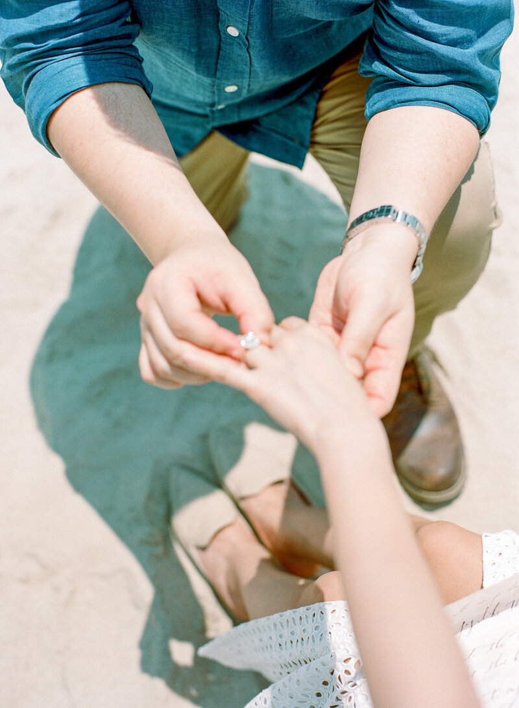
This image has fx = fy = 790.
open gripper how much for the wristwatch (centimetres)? 6.5 cm
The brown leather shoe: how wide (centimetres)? 9.3 cm
